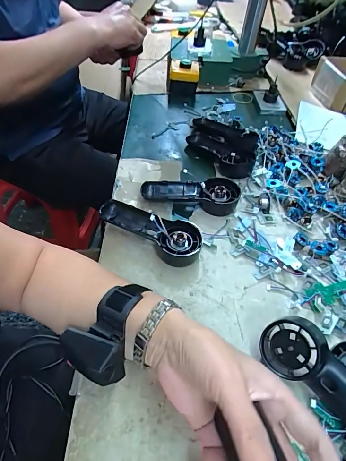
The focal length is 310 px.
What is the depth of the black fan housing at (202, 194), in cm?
48.3
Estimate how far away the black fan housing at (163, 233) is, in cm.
43.3
